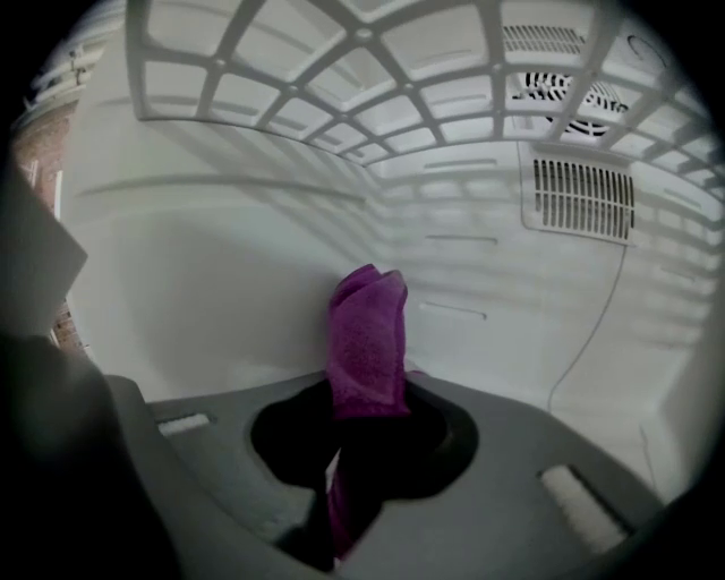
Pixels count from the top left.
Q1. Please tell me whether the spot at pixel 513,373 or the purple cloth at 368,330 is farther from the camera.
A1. the spot at pixel 513,373

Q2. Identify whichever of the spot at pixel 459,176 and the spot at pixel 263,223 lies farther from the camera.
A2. the spot at pixel 459,176

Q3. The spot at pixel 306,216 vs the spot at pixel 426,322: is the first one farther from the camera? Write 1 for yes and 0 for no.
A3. 0

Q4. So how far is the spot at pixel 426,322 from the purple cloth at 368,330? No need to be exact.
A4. 9 centimeters

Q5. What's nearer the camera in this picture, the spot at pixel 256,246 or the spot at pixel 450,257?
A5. the spot at pixel 256,246

